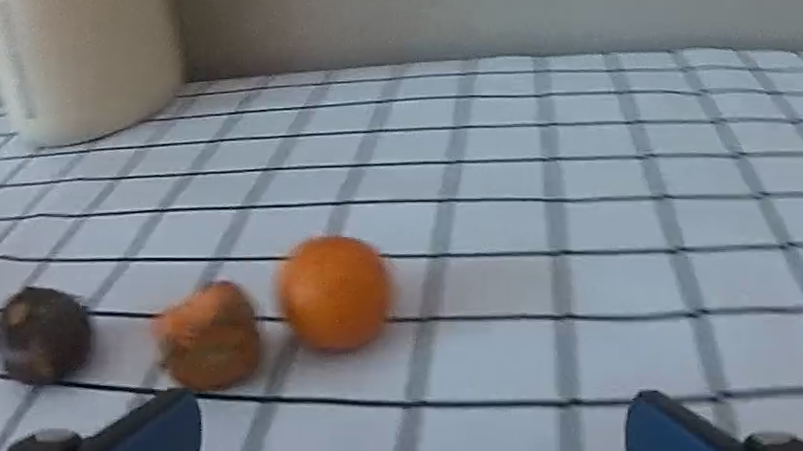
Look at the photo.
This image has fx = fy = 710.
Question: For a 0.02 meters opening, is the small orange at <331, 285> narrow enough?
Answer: No

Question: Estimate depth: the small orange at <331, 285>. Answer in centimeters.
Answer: About 22.3 centimeters

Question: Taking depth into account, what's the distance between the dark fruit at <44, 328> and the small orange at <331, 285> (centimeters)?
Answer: About 10.7 centimeters

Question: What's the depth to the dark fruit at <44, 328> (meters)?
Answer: About 0.226 meters

